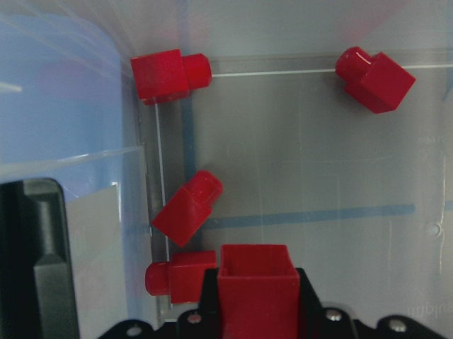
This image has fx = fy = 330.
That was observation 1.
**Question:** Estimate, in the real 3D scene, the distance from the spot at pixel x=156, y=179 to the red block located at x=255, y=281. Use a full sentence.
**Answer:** The vector from the spot at pixel x=156, y=179 to the red block located at x=255, y=281 has a length of 0.170 m.

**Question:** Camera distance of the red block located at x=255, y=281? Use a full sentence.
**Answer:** Measured from the camera, the red block located at x=255, y=281 is 0.132 m away.

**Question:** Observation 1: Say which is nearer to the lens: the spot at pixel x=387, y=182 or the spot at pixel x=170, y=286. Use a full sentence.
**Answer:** Between the spot at pixel x=387, y=182 and the spot at pixel x=170, y=286, the one more in the foreground is the spot at pixel x=170, y=286.

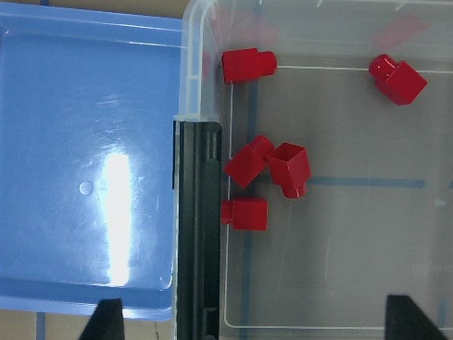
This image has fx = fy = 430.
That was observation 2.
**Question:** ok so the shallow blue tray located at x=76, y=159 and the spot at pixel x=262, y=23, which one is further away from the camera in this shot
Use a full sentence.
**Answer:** As for the shallow blue tray located at x=76, y=159 and the spot at pixel x=262, y=23, the farther away is the shallow blue tray located at x=76, y=159.

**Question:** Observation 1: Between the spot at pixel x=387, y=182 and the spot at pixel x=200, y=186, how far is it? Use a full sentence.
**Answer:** The distance separating the spot at pixel x=200, y=186 and the spot at pixel x=387, y=182 is roughly 0.173 m.

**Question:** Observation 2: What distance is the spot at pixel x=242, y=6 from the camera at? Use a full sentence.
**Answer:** The spot at pixel x=242, y=6 has a depth from the camera of 0.334 m.

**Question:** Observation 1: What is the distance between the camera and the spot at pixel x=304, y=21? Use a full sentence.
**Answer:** The distance from the camera to the spot at pixel x=304, y=21 is 0.226 m.

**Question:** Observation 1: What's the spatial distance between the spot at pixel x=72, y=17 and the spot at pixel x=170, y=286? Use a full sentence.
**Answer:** The spot at pixel x=170, y=286 lies at a distance from the spot at pixel x=72, y=17 of about 0.193 m.

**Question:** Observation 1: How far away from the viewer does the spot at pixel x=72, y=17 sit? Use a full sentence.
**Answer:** Seen from the camera, the spot at pixel x=72, y=17 lies at a depth of 0.169 m.

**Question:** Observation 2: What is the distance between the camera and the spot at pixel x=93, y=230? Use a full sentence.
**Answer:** The distance from the camera to the spot at pixel x=93, y=230 is 0.498 m.

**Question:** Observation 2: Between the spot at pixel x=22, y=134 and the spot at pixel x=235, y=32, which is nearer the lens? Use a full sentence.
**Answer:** In the depth comparison of the spot at pixel x=235, y=32 and the spot at pixel x=22, y=134, the closer one is the spot at pixel x=235, y=32.

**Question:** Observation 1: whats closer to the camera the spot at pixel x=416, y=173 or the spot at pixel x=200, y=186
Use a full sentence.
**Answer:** Of the spot at pixel x=416, y=173 and the spot at pixel x=200, y=186, nearest the camera position is the spot at pixel x=200, y=186.

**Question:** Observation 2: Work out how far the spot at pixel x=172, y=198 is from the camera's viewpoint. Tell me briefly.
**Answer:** The depth of the spot at pixel x=172, y=198 is 0.497 m.

